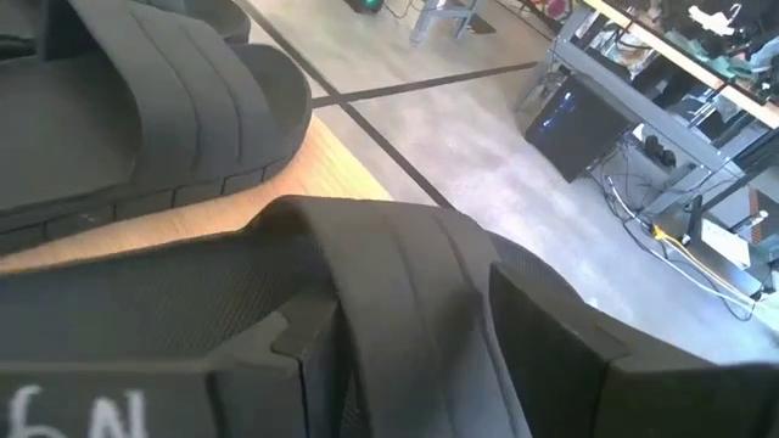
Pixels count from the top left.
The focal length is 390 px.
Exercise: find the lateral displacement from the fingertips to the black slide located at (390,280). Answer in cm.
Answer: left by 1.0 cm
